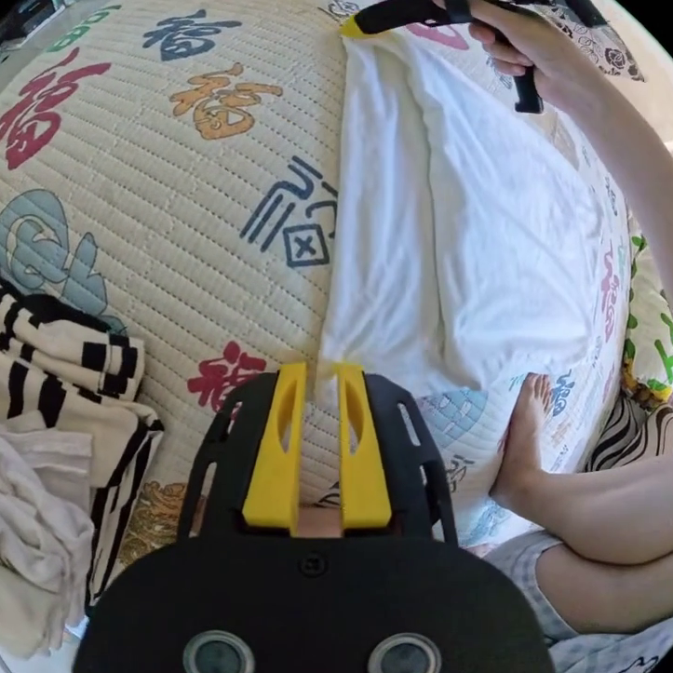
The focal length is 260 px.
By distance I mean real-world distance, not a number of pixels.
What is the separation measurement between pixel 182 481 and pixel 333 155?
0.278 metres

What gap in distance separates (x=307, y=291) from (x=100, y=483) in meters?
0.192

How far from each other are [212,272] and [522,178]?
37.6 centimetres

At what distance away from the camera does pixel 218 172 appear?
143 millimetres

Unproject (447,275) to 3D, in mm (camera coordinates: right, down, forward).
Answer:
(99, -56, 221)

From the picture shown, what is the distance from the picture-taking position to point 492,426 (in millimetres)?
318

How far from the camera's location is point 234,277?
16.0 centimetres

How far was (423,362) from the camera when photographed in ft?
0.745

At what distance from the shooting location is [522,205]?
25.8 centimetres

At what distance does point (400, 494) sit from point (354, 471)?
15mm

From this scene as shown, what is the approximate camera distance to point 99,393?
0.111m

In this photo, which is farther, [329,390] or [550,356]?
[550,356]

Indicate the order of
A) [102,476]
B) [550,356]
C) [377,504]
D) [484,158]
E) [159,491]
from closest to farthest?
1. [377,504]
2. [102,476]
3. [159,491]
4. [484,158]
5. [550,356]

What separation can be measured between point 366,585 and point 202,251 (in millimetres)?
181

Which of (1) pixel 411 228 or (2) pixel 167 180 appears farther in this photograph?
(1) pixel 411 228

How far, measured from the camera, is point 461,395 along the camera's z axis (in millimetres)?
263

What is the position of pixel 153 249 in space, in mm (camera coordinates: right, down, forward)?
(-119, -59, 141)

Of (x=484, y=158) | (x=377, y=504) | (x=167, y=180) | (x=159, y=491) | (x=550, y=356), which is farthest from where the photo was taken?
(x=550, y=356)

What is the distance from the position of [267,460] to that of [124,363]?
12.1 centimetres

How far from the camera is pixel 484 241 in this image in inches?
9.31

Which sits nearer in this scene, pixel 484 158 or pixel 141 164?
pixel 141 164

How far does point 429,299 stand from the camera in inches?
8.58

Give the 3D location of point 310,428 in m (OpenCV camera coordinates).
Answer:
(-0.020, 0.073, 0.198)
